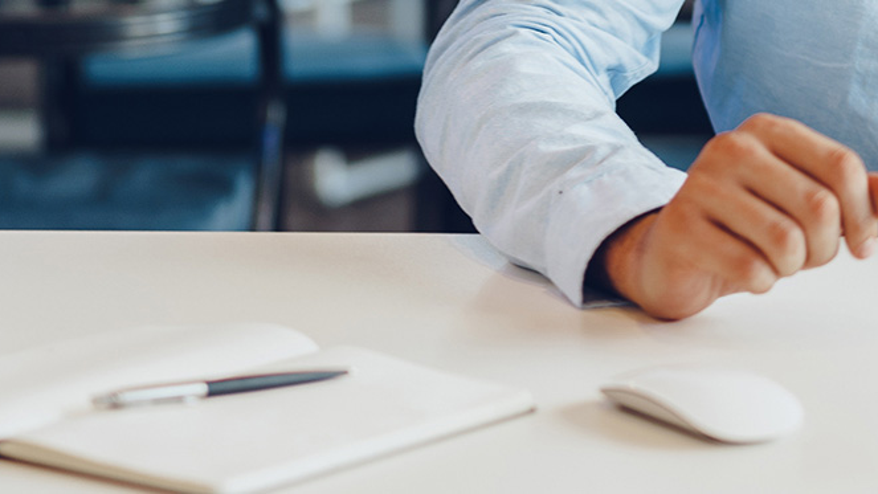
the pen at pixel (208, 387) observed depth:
98.7 cm
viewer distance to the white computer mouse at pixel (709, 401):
98.6 cm
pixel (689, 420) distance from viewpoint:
98.0 cm
